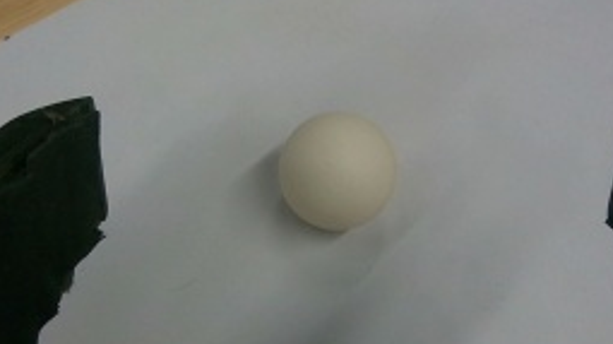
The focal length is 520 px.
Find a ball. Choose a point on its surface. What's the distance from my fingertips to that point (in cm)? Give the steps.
Where the fingertips would meet: pixel (351, 136), depth ≈ 11.4 cm
Ball: pixel (337, 172), depth ≈ 16.4 cm
Ahead = object depth - fingertip depth = 16.4 - 11.4 = 5.0 cm
Right of the fingertips ≈ 0.0 cm
Down from the fingertips ≈ 1.5 cm
Straight-line distance = √(ahead² + right² + down²) = √(5.0² + 0.0² + 1.5²) = 5.2 cm
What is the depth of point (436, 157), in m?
0.207
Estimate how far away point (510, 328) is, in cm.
17.0
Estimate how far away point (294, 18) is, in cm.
25.1
